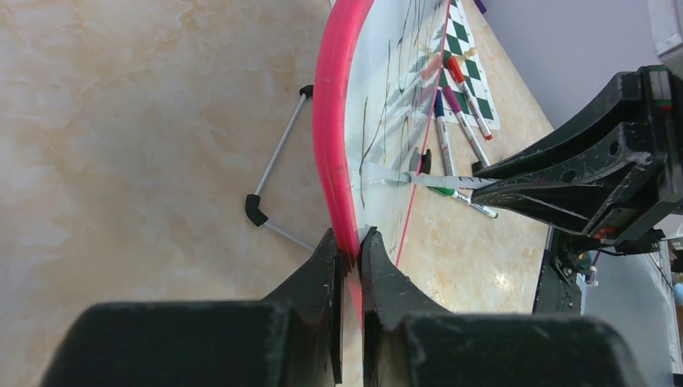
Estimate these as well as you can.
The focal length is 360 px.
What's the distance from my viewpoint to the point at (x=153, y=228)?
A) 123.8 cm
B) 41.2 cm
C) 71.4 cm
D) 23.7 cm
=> D
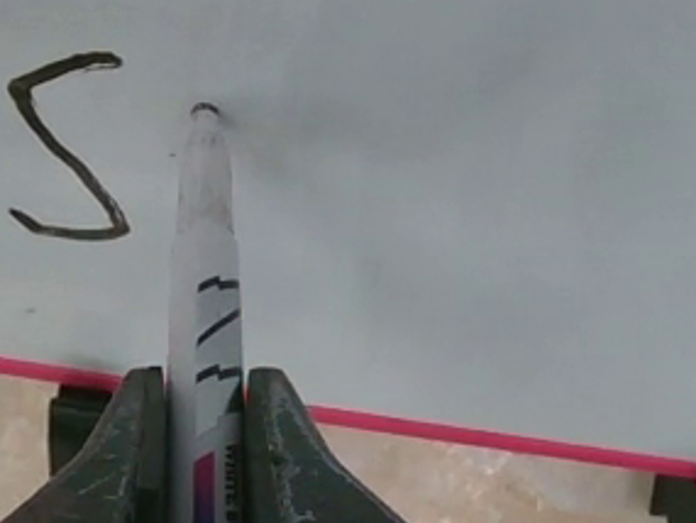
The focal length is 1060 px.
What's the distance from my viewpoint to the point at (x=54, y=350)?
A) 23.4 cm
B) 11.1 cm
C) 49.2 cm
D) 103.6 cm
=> A
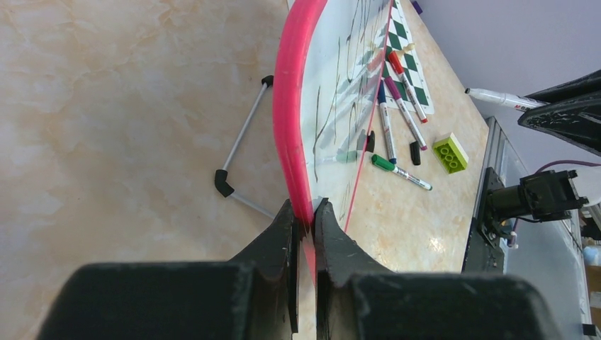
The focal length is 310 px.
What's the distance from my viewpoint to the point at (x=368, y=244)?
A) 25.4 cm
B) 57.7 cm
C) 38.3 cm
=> C
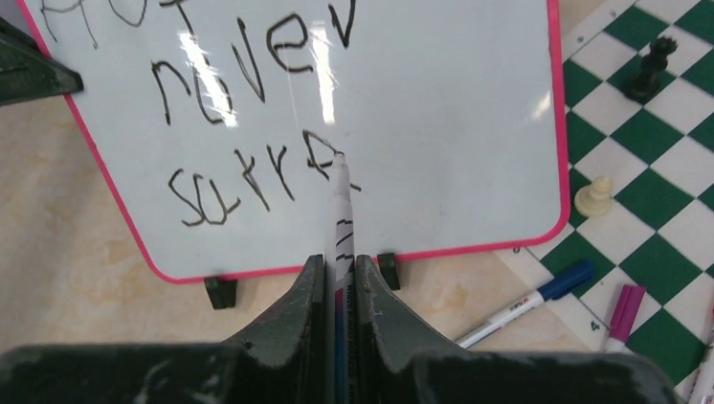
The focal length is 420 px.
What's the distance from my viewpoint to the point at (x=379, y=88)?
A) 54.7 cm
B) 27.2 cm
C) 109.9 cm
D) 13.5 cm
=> B
